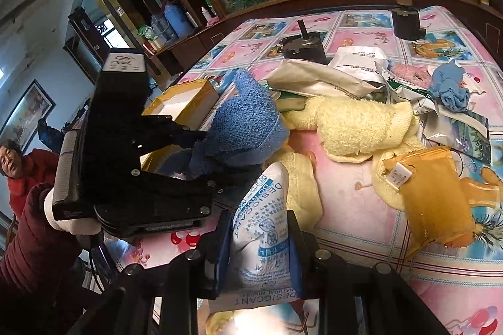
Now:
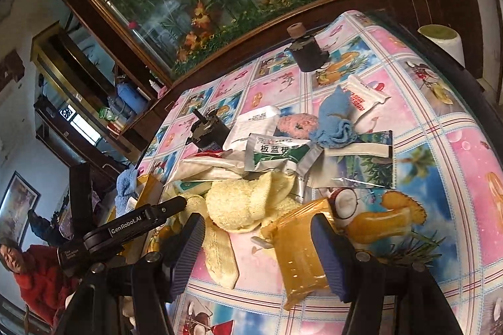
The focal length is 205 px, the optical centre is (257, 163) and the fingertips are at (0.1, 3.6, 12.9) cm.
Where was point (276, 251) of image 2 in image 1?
[402, 190]
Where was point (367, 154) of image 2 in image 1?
[474, 127]
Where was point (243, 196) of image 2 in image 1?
[383, 115]
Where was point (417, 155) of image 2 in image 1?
out of view
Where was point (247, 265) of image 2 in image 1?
[347, 203]
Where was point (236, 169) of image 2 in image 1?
[356, 89]
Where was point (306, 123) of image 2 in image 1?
[424, 76]
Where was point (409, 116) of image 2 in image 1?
[500, 114]
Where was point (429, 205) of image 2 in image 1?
out of view
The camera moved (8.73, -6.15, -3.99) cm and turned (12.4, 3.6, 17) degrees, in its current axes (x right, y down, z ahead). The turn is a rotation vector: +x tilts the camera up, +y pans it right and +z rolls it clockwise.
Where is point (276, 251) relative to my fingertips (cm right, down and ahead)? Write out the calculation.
Match in image 1: (402, 190)
Lens distortion: too large to triangulate
Depth by eye: about 15.2 cm
Right of the camera: about 1.5 cm
Down from the camera: about 7.0 cm
From the fingertips = (right, down, depth) - fingertips = (1.5, 7.0, 15.2) - (0.1, 3.6, 12.9) = (1.4, 3.4, 2.3) cm
Between the fingers? no
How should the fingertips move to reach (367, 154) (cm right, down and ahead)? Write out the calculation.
Match in image 1: (474, 127)
Lens distortion: too large to triangulate
Depth by eye: about 17.7 cm
Right of the camera: about 10.6 cm
Down from the camera: about -0.9 cm
From the fingertips = (right, down, depth) - fingertips = (10.6, -0.9, 17.7) - (0.1, 3.6, 12.9) = (10.5, -4.5, 4.8) cm
Between the fingers? no
